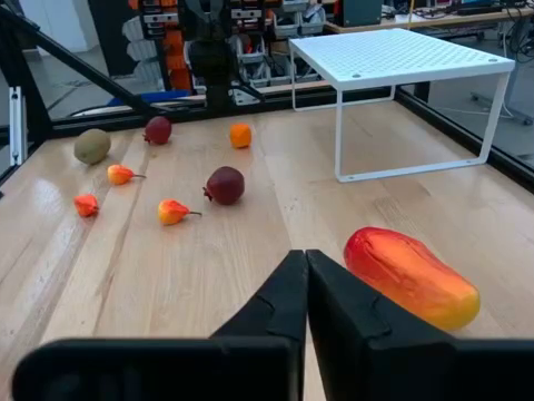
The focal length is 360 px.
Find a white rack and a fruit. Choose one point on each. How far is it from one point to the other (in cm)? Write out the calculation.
White rack: pixel (391, 57), depth ≈ 49.0 cm
Fruit: pixel (391, 260), depth ≈ 28.2 cm
Difference in the image plane ≈ 25.4 cm
Depth difference = 49.0 − 28.2 = 20.8 cm
Distance = √(difference in the image plane² + depth difference²) = √(25.4² + 20.8²) = 32.8 cm
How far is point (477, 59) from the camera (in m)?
0.443
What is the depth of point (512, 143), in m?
2.407
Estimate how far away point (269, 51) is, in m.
2.247
